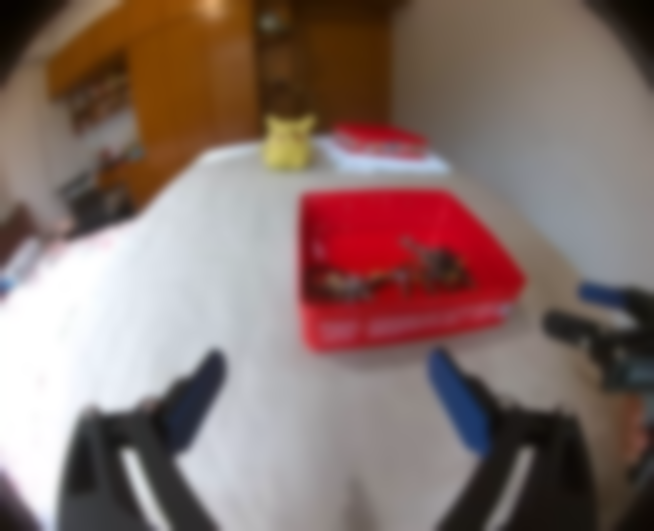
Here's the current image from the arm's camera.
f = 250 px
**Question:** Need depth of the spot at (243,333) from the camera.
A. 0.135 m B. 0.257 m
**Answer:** B.

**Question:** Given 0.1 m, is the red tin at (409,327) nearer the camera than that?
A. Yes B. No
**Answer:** B.

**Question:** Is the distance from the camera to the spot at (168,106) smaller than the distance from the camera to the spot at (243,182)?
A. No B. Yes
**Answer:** A.

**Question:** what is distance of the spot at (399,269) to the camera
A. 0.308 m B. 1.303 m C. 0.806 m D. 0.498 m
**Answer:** A.

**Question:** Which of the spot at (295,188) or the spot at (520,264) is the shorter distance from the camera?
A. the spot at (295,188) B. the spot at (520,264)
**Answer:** B.

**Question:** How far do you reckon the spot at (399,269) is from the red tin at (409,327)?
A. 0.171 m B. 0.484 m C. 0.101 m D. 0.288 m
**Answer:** C.

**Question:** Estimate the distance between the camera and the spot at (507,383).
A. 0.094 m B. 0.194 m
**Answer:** B.

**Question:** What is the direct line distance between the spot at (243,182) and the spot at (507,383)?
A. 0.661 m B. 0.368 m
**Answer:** A.

